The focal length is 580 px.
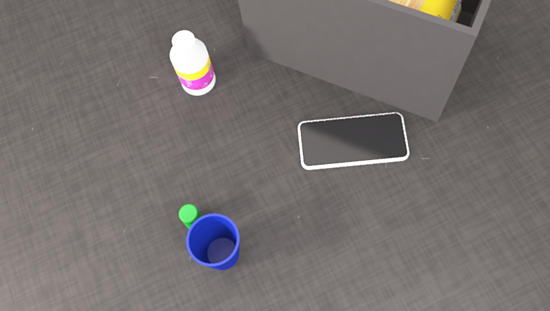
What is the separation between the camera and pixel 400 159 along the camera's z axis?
2.648ft

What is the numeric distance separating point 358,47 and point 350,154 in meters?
0.152

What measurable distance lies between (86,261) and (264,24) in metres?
0.403

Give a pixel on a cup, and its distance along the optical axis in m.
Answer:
[214, 241], 0.783 m

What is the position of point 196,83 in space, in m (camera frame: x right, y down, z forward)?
(-0.113, -0.104, 0.838)

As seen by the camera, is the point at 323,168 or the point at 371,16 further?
the point at 323,168

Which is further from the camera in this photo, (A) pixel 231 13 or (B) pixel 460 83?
(A) pixel 231 13

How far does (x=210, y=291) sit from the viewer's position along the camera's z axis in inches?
30.05

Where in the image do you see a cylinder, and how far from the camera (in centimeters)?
[189, 214], 75.7 centimeters

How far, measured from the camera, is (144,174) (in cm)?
83.0

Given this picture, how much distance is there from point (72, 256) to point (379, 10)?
514mm

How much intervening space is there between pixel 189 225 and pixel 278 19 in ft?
0.974

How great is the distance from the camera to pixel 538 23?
2.883ft

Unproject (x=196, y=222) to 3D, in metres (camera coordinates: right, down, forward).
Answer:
(-0.096, 0.083, 0.716)

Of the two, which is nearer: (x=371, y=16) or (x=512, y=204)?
(x=371, y=16)

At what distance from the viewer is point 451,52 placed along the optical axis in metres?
0.670

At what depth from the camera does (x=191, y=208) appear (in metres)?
0.760

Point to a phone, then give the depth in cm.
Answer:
(353, 140), 81.9 cm

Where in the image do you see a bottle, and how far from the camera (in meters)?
[192, 63], 0.797 meters

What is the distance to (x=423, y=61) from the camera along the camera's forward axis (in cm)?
71.2

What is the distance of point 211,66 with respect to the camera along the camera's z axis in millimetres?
843
